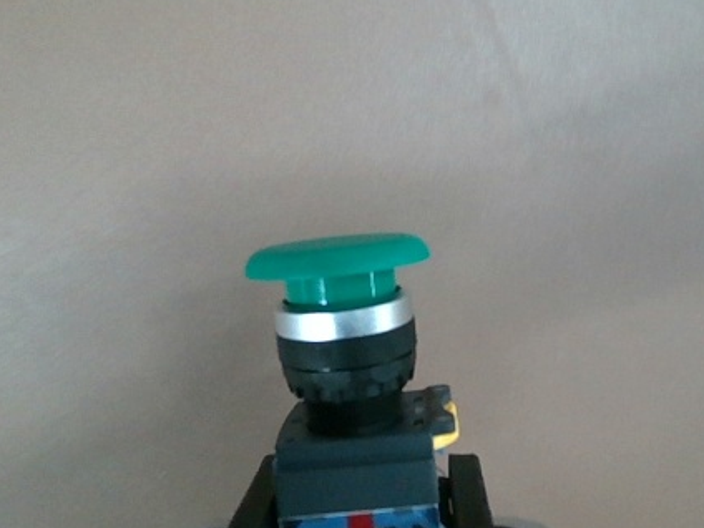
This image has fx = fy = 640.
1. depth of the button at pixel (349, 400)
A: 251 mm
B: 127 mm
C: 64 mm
B
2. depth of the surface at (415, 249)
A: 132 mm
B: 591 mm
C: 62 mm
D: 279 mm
A
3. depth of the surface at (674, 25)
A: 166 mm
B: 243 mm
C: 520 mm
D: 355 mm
B
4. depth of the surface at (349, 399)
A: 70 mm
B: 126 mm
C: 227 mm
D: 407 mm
B
